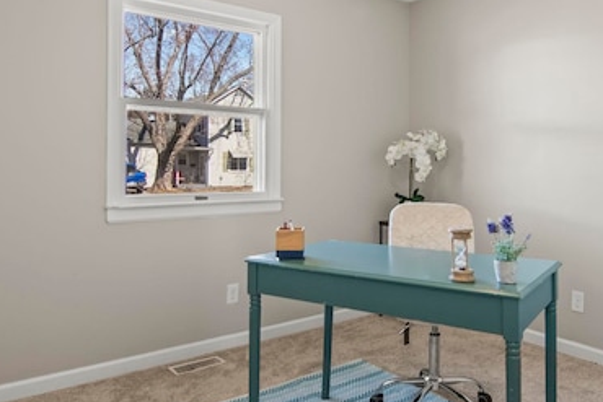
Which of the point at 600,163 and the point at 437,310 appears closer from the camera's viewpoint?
the point at 437,310

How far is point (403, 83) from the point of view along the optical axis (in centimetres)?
413

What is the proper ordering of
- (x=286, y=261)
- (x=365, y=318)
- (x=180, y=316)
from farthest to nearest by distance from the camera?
(x=365, y=318) > (x=180, y=316) > (x=286, y=261)

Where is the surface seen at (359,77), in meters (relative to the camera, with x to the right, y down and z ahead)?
(0.46, -0.97, 3.87)

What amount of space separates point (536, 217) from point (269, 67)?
2065 millimetres

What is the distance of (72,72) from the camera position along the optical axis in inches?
113

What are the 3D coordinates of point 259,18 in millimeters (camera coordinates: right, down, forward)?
(-268, -1231, 3390)

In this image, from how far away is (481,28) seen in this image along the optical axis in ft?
11.5

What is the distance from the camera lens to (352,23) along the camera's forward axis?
382cm

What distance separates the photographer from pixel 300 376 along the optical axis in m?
2.90

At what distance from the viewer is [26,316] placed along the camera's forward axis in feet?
9.29

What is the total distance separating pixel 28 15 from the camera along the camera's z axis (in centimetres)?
273

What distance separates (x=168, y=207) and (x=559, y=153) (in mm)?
2454

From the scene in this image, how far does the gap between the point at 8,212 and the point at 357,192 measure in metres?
2.22

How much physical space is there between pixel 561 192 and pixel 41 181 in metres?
2.98

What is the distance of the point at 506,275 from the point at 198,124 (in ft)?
7.55

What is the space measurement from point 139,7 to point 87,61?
1.54 feet

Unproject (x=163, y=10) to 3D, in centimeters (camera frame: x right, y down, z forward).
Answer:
(-82, -117, 314)

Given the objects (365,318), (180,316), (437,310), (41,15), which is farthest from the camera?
(365,318)

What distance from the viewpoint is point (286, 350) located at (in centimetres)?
332

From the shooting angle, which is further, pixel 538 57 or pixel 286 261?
pixel 538 57

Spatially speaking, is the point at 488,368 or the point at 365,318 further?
the point at 365,318

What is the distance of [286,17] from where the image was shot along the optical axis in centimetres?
349
